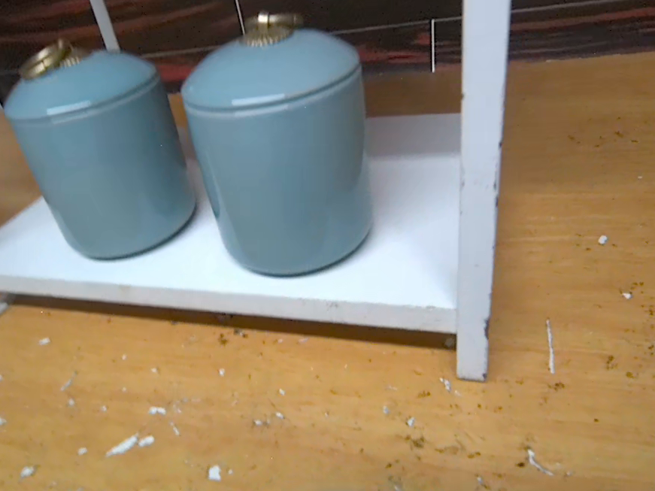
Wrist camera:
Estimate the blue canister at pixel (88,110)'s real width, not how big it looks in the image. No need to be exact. 7 centimeters or so.
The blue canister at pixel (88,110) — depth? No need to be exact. It's roughly 23 centimeters from the lens.
